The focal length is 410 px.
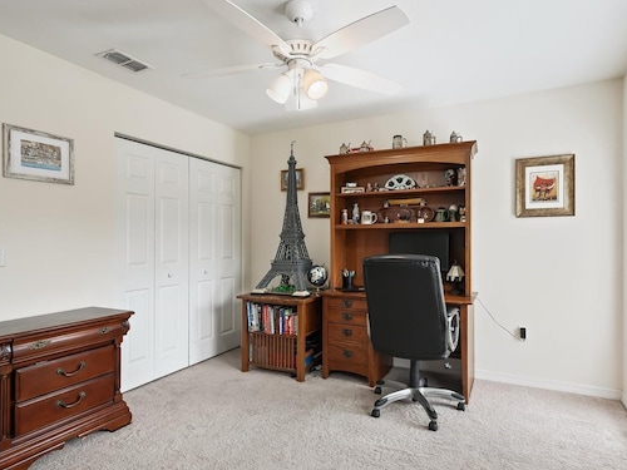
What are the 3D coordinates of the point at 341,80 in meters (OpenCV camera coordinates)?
(0.17, -0.90, 2.31)

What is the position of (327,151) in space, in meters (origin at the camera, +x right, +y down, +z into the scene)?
(0.16, -0.90, 4.27)

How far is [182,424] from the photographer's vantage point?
2787 mm

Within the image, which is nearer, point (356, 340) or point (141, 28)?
point (141, 28)

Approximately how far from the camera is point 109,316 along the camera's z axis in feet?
8.76

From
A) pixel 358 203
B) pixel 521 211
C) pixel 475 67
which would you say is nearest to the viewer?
pixel 475 67

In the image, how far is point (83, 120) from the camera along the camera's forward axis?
9.74 feet

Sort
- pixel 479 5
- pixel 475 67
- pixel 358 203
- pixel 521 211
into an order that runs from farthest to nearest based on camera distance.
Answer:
pixel 358 203
pixel 521 211
pixel 475 67
pixel 479 5

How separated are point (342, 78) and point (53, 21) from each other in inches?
65.9

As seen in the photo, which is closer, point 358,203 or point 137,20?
point 137,20

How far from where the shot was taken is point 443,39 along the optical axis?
242cm

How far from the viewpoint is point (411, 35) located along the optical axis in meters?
2.38

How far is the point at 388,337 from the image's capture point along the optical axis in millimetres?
2862

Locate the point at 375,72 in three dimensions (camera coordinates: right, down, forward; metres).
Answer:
(0.46, -1.20, 2.91)

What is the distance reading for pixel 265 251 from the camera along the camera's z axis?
4664 millimetres

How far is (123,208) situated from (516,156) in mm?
3282

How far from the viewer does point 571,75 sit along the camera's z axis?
293 cm

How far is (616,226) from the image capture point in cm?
302

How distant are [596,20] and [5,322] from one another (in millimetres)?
3814

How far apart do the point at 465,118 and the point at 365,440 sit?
108 inches

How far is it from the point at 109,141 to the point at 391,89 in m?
2.20

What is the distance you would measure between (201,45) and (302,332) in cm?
237

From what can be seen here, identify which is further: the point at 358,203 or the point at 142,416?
the point at 358,203
